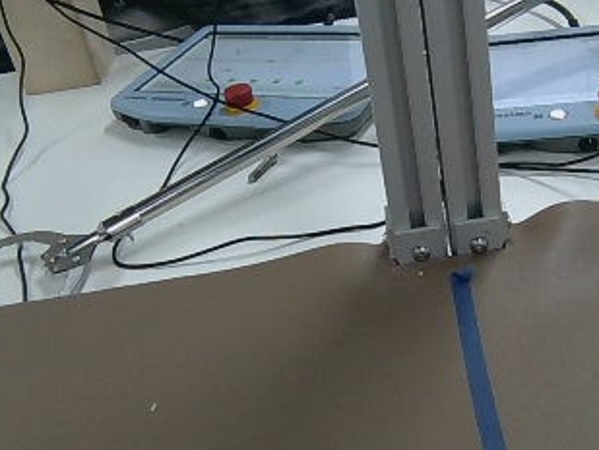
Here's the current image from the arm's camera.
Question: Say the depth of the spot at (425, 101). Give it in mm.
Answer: 451 mm

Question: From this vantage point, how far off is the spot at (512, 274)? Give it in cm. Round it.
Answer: 48 cm

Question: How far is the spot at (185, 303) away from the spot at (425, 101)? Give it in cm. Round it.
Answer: 18 cm

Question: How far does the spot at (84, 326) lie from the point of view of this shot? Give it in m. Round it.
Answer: 0.52 m

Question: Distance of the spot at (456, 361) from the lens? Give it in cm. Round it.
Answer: 43 cm

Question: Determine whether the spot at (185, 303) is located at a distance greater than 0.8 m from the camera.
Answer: No

